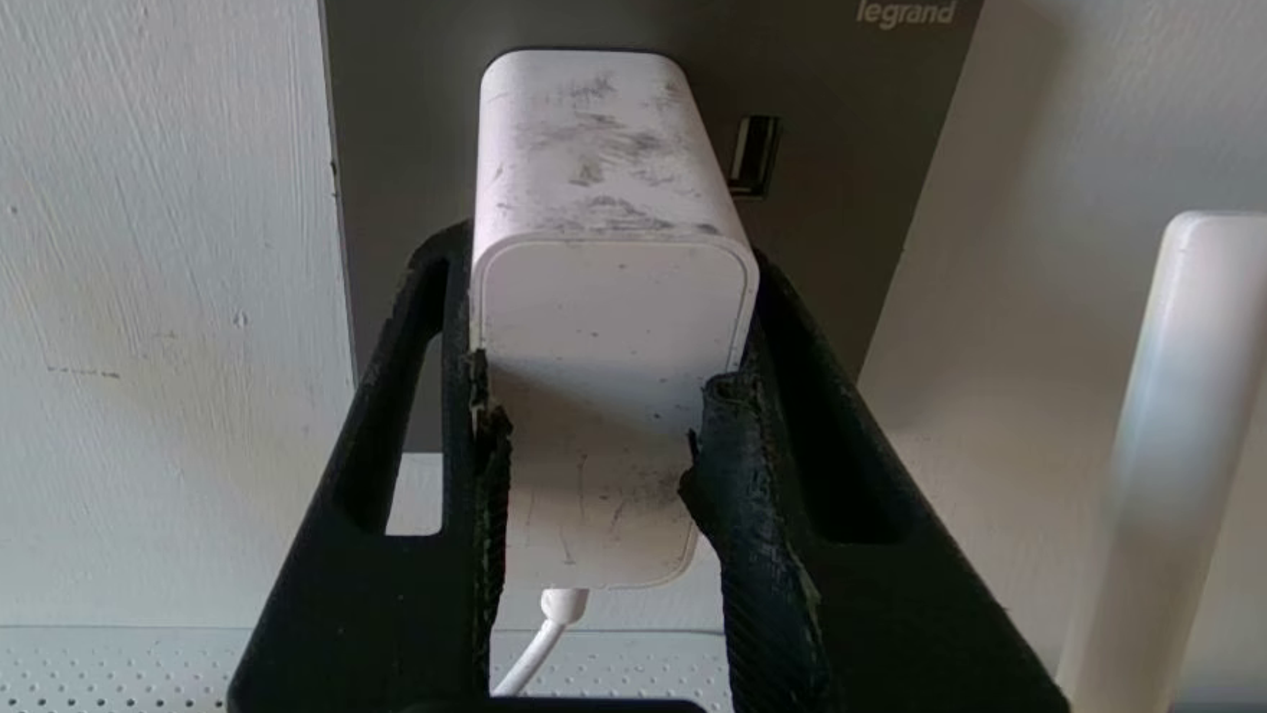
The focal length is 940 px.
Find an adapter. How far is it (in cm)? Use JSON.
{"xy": [602, 198], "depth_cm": 9.9}
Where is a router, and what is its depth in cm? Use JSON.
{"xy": [48, 693], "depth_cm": 20.2}
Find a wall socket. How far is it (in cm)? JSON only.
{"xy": [393, 54], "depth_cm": 12.8}
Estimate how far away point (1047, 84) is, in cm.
14.4
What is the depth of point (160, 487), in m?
0.185
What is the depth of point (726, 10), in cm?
12.6
